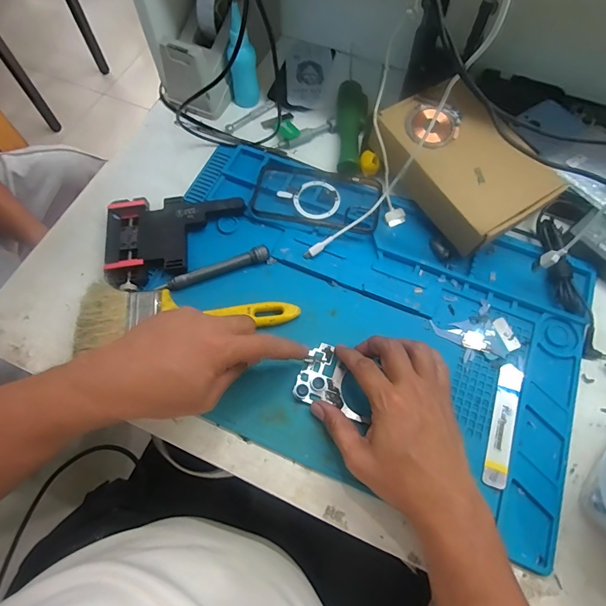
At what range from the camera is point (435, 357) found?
360 mm

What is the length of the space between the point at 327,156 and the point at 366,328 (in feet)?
0.812

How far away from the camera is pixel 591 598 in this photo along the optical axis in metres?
0.325

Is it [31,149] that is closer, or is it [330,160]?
[330,160]

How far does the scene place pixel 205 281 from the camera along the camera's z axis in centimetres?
42.8

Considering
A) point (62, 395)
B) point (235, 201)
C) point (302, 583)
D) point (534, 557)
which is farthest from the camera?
point (235, 201)

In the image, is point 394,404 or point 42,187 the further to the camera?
point 42,187

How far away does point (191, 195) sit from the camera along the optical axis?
18.69 inches

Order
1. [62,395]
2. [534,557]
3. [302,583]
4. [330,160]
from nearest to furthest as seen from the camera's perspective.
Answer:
[62,395] → [534,557] → [302,583] → [330,160]

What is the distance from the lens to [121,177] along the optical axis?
0.483 metres

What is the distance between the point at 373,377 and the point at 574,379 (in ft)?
0.726

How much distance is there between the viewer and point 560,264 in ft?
1.385

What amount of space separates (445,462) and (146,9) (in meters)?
0.574

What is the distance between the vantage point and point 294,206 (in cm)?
46.0

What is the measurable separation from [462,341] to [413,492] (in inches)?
6.86

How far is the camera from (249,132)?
1.720 ft

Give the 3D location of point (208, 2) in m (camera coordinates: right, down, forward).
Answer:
(-0.116, -0.370, 0.474)

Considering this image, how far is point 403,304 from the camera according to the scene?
16.30 inches

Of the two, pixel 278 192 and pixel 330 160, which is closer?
pixel 278 192

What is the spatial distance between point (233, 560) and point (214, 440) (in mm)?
101

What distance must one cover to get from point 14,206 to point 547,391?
0.830 metres

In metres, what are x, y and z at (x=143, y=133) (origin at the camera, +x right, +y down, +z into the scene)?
(-0.207, -0.220, 0.498)

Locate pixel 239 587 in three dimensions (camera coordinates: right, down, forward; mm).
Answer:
(-51, 225, 305)
